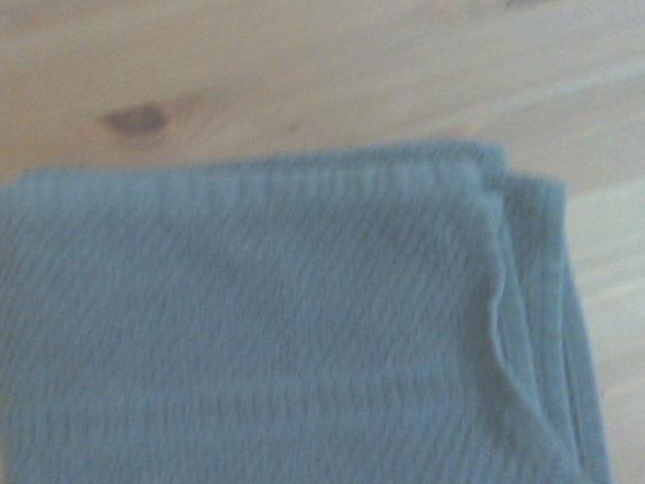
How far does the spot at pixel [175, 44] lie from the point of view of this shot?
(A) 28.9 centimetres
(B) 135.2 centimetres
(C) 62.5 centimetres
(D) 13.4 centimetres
(A)
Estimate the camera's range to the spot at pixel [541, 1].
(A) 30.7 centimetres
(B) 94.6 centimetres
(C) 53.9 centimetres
(A)
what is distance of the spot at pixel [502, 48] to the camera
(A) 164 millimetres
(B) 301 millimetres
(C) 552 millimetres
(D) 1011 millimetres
(B)
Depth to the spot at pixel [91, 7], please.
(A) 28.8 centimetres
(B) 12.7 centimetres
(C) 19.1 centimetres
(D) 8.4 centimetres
(A)
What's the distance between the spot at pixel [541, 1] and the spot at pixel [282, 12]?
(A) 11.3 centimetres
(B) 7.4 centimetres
(A)
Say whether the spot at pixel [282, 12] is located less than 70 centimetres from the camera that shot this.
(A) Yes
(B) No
(A)
